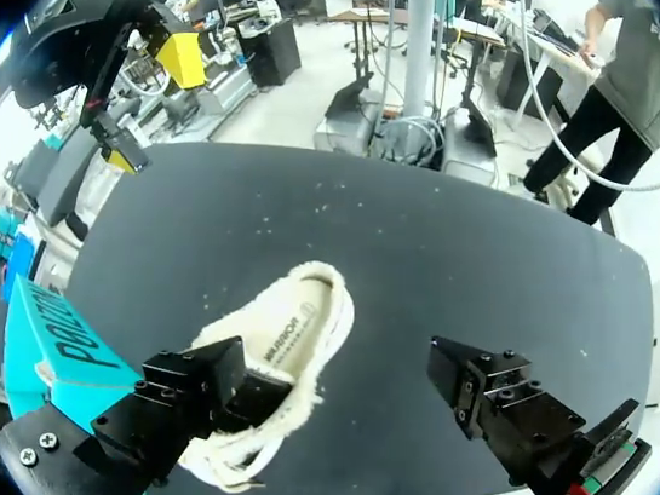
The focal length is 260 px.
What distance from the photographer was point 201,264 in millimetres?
307

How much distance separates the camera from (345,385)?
0.738 ft

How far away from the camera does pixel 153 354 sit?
0.261m

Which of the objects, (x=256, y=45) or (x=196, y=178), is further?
(x=256, y=45)

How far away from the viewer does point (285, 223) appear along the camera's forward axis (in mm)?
314

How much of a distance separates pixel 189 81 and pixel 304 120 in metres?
1.626

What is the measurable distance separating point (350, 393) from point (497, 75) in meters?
3.021

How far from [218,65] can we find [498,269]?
2177 millimetres

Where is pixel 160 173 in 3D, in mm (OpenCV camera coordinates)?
(-339, -149, 417)

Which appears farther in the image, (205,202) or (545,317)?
(205,202)

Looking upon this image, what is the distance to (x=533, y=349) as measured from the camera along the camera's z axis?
203 millimetres

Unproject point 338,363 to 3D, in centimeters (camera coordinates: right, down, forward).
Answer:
(0.8, 11.5, 23.6)

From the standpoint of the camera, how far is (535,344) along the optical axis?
20.5 cm

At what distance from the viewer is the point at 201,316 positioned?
276mm

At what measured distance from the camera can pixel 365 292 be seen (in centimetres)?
26.4

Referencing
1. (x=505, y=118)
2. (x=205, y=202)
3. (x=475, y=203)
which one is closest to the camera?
(x=475, y=203)

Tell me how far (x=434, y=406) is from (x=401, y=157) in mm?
1072

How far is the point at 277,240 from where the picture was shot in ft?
1.003

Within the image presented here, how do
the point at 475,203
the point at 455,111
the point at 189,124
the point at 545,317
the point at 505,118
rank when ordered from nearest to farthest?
the point at 545,317
the point at 475,203
the point at 455,111
the point at 505,118
the point at 189,124

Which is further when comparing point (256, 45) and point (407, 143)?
point (256, 45)

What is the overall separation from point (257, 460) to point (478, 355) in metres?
0.219

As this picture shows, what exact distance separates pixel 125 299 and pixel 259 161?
0.310m

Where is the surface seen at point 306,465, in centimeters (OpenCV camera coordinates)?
(-2.5, 22.1, 19.0)
